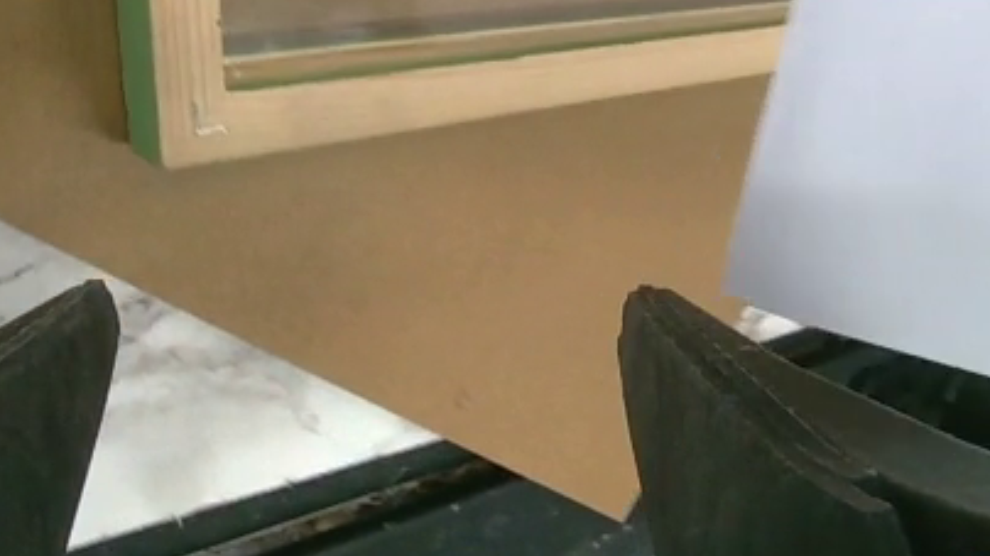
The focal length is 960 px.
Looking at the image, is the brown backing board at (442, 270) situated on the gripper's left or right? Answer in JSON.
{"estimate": "right"}
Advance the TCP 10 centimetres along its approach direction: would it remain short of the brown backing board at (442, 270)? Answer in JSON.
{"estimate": false}
